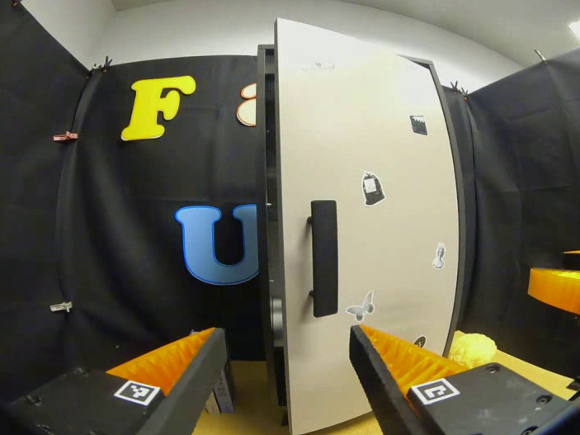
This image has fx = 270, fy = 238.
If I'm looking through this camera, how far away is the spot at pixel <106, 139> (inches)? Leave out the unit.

31.4

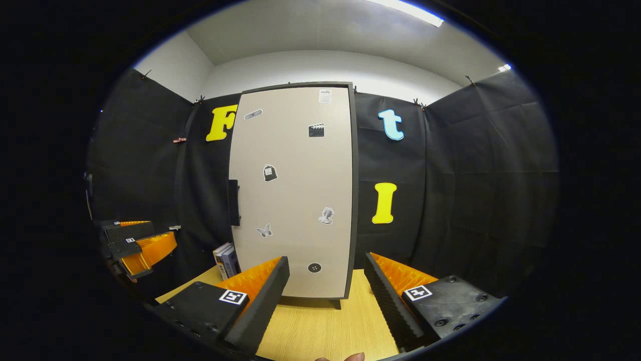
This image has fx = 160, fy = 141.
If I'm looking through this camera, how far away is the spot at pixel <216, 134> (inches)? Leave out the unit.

30.9

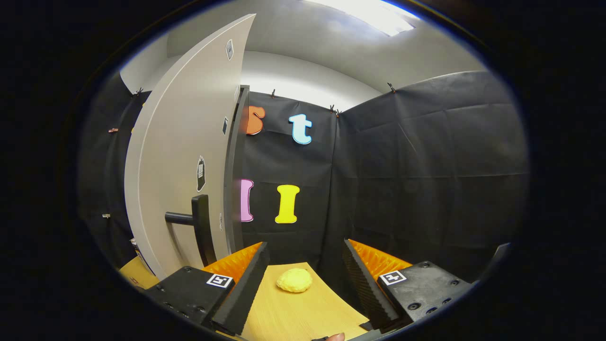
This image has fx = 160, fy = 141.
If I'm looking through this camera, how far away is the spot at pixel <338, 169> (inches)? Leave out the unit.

41.1

